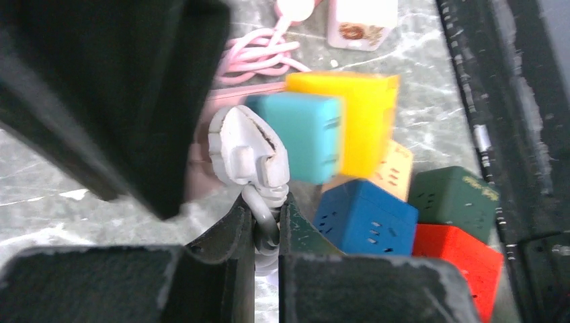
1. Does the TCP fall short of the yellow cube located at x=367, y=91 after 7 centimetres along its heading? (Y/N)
N.
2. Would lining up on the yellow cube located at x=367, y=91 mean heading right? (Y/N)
Y.
